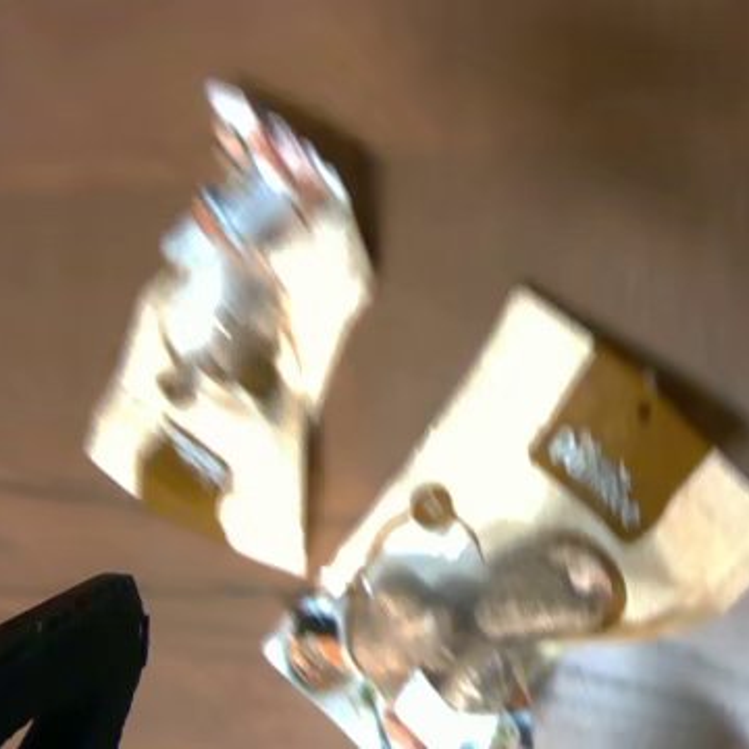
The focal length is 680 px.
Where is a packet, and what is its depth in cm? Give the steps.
Location: (256, 298)
Edge pixels: (188, 526), (316, 155)
Apparent size = √((316 − 188)² + (526 − 155)²) = 392 px
Actual size ≈ 20.3 cm
Depth = focal length × actual size ÷ apparent size = 680 × 20.3 ÷ 392 = 35.2 cm
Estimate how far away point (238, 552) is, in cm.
37.7
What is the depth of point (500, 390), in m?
0.33
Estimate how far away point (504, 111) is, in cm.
32.4
